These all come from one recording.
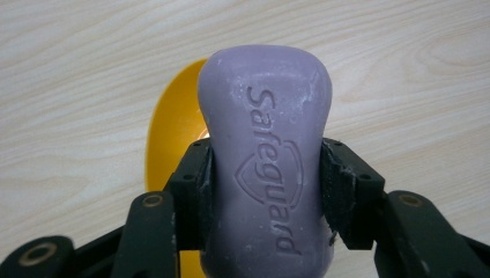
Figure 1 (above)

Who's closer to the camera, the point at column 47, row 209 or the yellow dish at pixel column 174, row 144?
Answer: yellow dish at pixel column 174, row 144
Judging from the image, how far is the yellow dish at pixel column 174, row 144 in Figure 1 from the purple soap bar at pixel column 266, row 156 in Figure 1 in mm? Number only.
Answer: 86
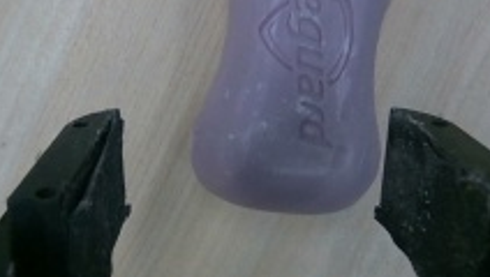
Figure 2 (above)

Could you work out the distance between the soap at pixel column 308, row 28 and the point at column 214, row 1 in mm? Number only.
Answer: 40
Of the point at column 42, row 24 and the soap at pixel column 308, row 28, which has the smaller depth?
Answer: soap at pixel column 308, row 28
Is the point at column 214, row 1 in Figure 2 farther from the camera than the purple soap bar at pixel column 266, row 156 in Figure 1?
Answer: Yes.
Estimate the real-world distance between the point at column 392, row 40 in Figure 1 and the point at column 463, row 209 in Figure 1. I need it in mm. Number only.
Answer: 143
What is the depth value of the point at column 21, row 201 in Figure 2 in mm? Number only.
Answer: 67
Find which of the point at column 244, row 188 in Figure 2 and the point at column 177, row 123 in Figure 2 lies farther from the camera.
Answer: point at column 177, row 123 in Figure 2
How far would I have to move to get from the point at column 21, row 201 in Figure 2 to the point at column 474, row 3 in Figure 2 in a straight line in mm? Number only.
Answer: 141
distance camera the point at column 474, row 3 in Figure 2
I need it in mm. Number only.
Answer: 153
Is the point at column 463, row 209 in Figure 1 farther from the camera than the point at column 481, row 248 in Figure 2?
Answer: Yes.
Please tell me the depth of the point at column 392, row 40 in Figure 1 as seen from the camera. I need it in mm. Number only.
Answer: 211
